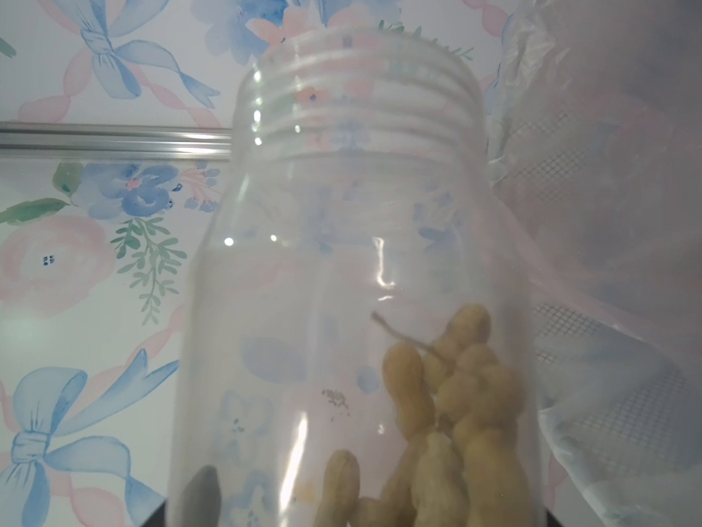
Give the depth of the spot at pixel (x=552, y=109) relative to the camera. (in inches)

Looks like 7.6 in.

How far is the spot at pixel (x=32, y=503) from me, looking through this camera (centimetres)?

30.0 cm, roughly.

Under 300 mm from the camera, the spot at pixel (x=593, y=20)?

yes

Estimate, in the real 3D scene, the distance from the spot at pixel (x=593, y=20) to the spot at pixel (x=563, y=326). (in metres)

About 0.136 m, straight-line.

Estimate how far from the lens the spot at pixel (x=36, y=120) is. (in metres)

Close to 0.528 m.

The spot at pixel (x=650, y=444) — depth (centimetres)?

That's 13.8 cm.

